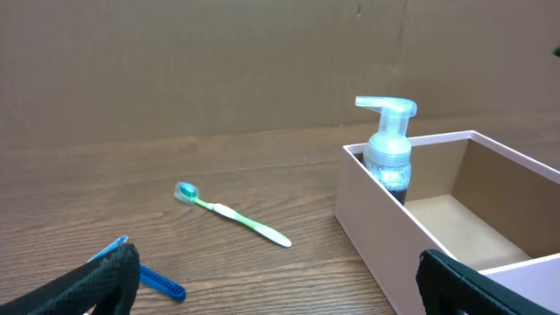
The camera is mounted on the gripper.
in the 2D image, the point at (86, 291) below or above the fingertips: below
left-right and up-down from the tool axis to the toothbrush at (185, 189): 13.2 cm left, 13.9 cm down
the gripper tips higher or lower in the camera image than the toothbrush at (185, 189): lower
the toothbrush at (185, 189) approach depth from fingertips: 26.3 cm
